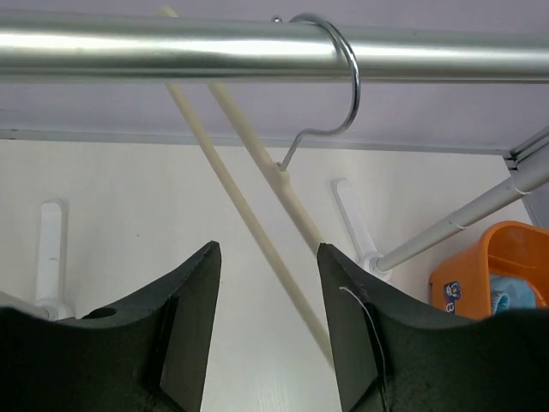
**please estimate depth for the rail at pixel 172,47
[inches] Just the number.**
4.1

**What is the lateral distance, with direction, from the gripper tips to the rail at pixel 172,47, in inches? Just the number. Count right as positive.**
-1.2

